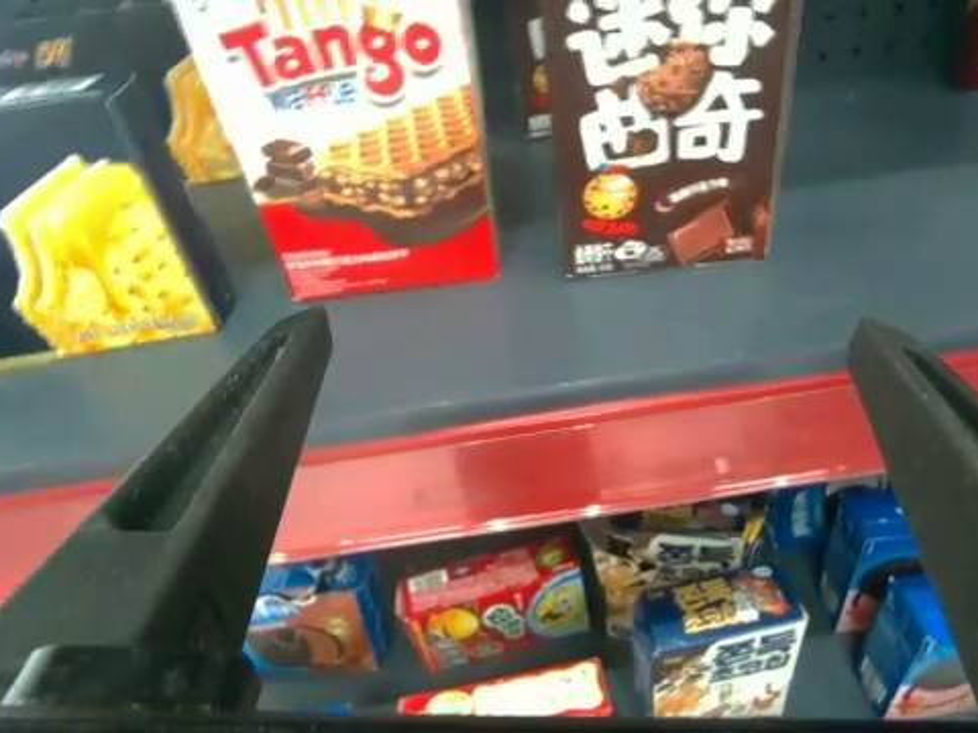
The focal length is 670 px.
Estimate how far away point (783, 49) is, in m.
0.24
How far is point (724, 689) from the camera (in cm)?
48.6
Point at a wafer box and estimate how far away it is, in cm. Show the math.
Position in the image: (363, 133)
Edges: (236, 151), (483, 126)
Apparent size = sqrt((483 - 236)**2 + (151 - 126)**2) = 248 px
True size ~ 9.8 cm
Distance from the camera = focal length * true size / apparent size = 670 * 9.8 / 248 = 26.5 cm
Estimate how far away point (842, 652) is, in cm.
57.5
